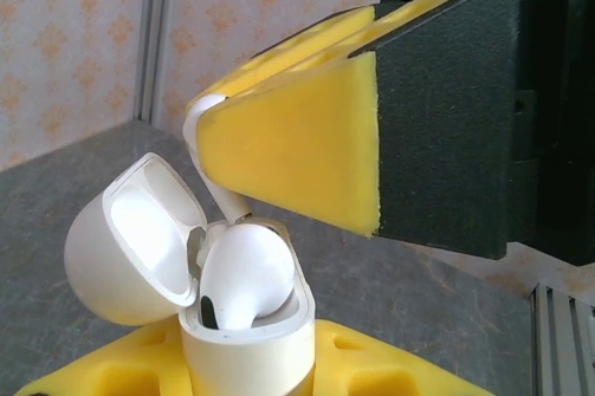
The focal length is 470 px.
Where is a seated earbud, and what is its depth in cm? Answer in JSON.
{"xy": [249, 270], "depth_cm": 7.3}
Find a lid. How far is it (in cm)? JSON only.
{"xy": [125, 250], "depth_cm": 7.3}
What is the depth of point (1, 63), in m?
0.61
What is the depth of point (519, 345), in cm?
55.4
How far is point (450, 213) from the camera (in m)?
0.09
